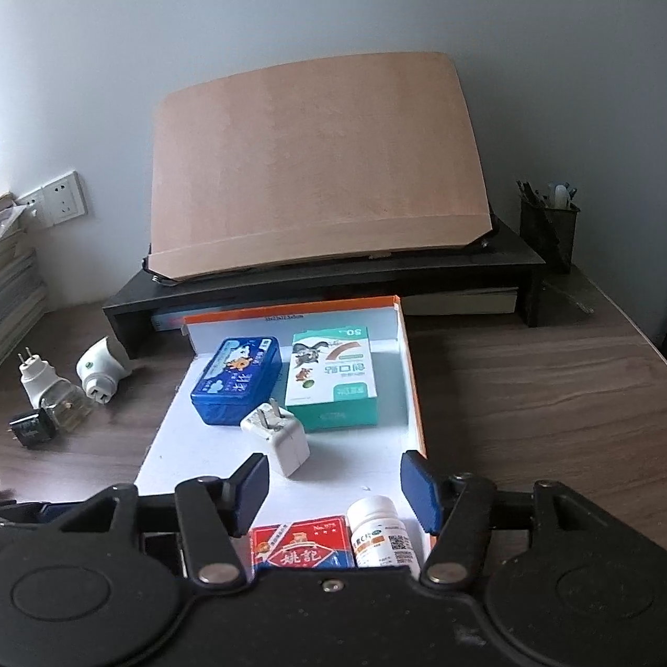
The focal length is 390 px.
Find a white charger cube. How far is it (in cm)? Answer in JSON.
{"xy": [277, 430], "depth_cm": 25.6}
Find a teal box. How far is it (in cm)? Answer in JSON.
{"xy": [331, 391], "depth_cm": 29.8}
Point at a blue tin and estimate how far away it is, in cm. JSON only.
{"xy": [241, 374], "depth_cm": 32.7}
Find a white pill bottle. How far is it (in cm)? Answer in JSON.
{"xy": [381, 541], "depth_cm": 19.4}
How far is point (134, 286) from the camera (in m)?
0.431
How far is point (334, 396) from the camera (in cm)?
29.2
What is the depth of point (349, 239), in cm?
37.6
